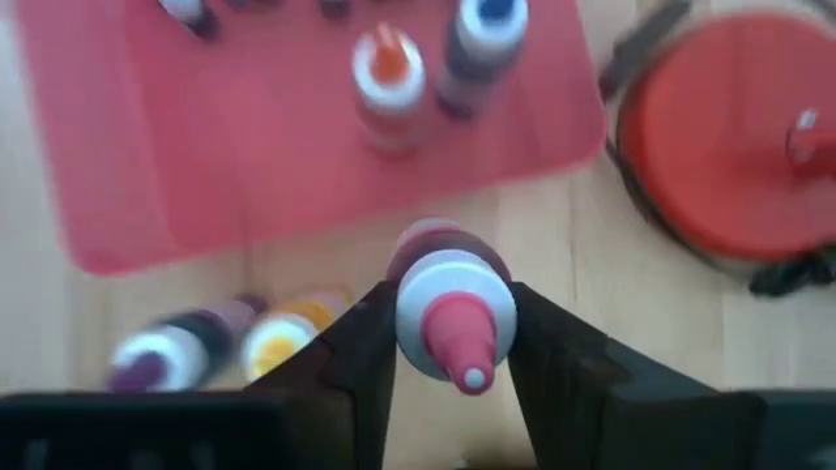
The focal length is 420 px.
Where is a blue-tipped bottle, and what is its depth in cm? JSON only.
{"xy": [489, 25], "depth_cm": 16.4}
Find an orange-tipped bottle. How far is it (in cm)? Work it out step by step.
Location: (389, 77)
Endpoints: (357, 88), (423, 88)
Size in pixels = 423 - 357 = 66 px
Actual size ~ 2.6 cm
Depth = focal length * actual size / size in pixels = 420 * 2.6 / 66 = 16.5 cm
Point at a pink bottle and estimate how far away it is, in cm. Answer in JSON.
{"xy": [457, 307], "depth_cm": 8.5}
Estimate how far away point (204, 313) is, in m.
0.191
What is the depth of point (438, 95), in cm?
24.7
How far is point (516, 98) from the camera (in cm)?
25.9
